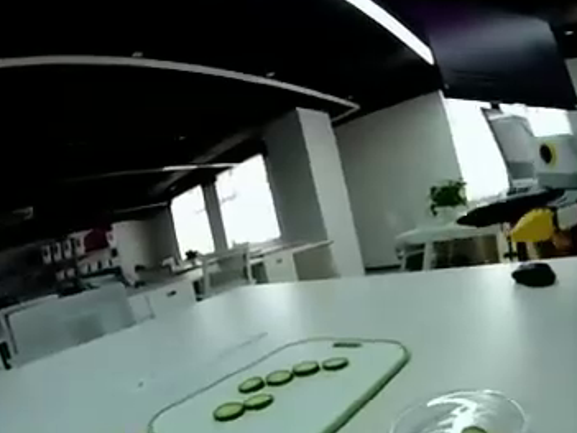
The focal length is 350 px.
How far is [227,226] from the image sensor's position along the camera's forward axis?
6043 mm

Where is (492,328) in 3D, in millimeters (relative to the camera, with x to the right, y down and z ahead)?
(266, 137, 378)

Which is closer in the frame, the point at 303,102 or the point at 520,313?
the point at 520,313

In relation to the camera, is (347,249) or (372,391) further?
(347,249)

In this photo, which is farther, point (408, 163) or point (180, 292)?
point (408, 163)

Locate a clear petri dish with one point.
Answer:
(441,430)

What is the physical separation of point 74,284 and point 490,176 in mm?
6607

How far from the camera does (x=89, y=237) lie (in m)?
5.320

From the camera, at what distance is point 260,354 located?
19.77 inches

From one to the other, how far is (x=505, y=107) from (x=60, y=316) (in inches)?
62.02

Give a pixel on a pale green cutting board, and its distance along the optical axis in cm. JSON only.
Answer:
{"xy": [293, 417], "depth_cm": 28.2}

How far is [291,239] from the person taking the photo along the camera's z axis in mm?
4990

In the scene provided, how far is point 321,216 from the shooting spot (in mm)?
4602

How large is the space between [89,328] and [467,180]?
4.782 meters

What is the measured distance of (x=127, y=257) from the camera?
5.682 meters

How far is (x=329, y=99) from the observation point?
4.608 m

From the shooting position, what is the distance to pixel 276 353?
0.484m

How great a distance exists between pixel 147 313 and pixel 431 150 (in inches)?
169.28

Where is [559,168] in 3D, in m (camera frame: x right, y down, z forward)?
(0.304, -0.069, 0.306)
